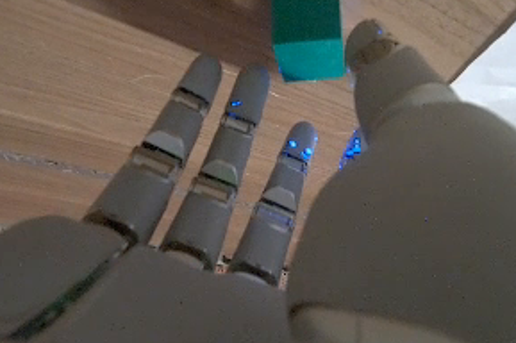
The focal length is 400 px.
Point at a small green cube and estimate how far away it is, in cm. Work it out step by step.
Location: (307, 29)
Endpoints: (272, 35), (341, 28)
Apparent span = √((341 − 272)² + (35 − 28)²) = 69 px
Physical span ≈ 2.6 cm
Distance from the camera = focal length × physical span / apparent span = 400 × 2.6 / 69 = 15.1 cm
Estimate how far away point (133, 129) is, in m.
0.267
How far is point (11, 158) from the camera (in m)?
0.310
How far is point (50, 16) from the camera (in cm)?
17.0
